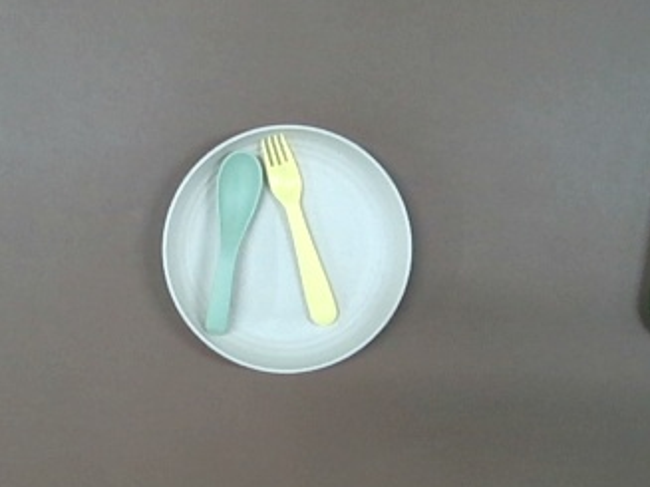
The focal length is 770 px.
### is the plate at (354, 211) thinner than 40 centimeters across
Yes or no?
yes

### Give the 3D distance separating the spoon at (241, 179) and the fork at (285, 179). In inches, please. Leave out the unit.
1.4

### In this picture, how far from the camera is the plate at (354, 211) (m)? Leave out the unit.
0.633

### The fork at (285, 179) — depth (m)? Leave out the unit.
0.623

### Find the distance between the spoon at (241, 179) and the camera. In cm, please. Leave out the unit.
61.7

